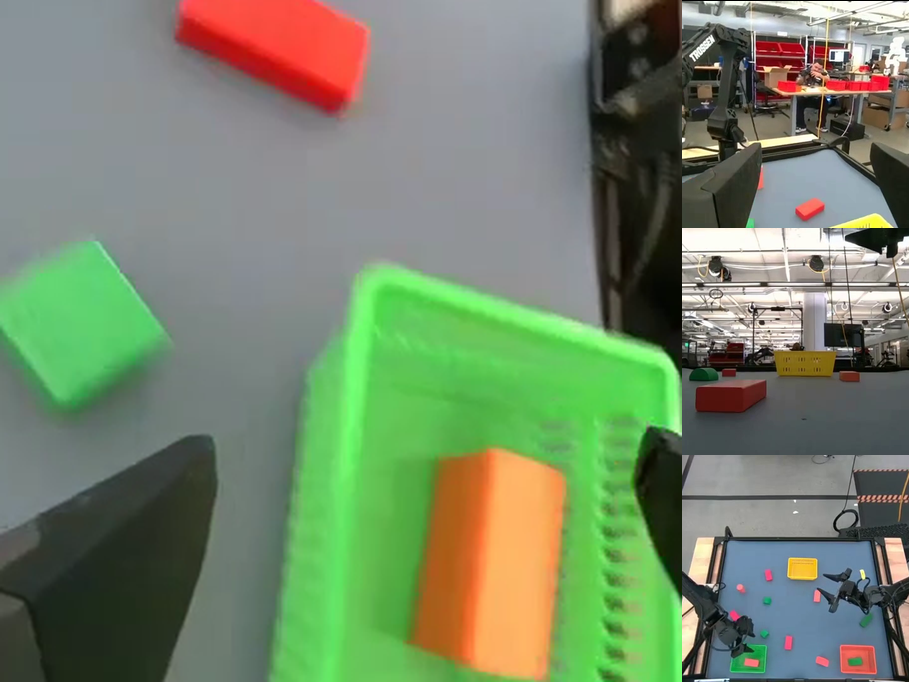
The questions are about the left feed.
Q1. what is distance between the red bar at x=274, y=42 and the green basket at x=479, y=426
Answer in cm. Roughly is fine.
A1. about 16 centimetres

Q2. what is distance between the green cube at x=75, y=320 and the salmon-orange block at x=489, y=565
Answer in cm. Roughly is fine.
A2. about 14 centimetres

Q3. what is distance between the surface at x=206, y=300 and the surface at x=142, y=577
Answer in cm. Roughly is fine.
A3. about 14 centimetres

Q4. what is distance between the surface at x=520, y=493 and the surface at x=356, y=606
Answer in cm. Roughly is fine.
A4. about 7 centimetres

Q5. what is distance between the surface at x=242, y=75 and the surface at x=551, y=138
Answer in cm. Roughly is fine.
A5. about 15 centimetres

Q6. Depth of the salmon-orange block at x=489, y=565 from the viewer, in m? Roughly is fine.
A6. about 0.20 metres

